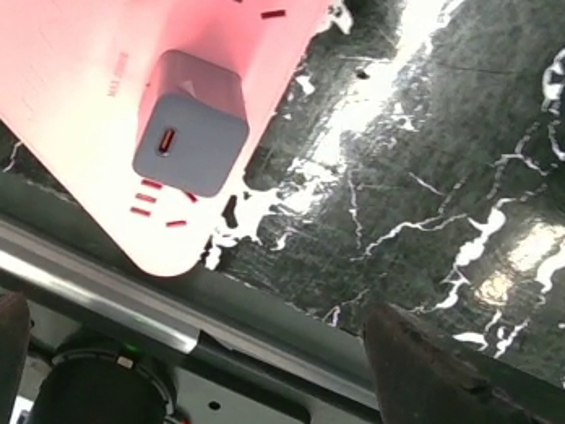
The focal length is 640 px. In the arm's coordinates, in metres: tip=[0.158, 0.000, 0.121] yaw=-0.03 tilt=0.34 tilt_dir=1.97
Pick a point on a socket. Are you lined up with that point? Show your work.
Socket: pixel (49, 36)
Spot straight below the gripper: (237, 152)
Offset right in the image ≈ -0.057 m
Offset up in the image ≈ 0.043 m
Image right, in the arm's axes = (cos(yaw), sin(yaw)) = (cos(-0.03), sin(-0.03)) = (1.000, -0.030)
Image up, in the arm's axes = (-sin(yaw), cos(yaw)) = (0.030, 1.000)
Move = offset right × image right + offset up × image up = -0.057 × (1.000, -0.030) + 0.043 × (0.030, 1.000) = (-0.056, 0.045) m
New position = tip + move = (0.158, 0.000) + (-0.056, 0.045) = (0.102, 0.045) m
Distance to move = √((-0.056)² + 0.045²) = 0.072 m
Lined up (within 0.02 m)? 0.072 ≥ 0.02, so no
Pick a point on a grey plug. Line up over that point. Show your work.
Grey plug: pixel (190, 125)
Spot straight below the gripper: (237, 152)
Offset right in the image ≈ -0.010 m
Offset up in the image ≈ 0.028 m
Image right, in the arm's axes = (cos(yaw), sin(yaw)) = (cos(-0.03), sin(-0.03)) = (1.000, -0.030)
Image up, in the arm's axes = (-sin(yaw), cos(yaw)) = (0.030, 1.000)
Move = offset right × image right + offset up × image up = -0.010 × (1.000, -0.030) + 0.028 × (0.030, 1.000) = (-0.009, 0.028) m
New position = tip + move = (0.158, 0.000) + (-0.009, 0.028) = (0.149, 0.028) m
Distance to move = √((-0.009)² + 0.028²) = 0.029 m
Lined up already (within 0.02 m)? 0.029 ≥ 0.02, so no
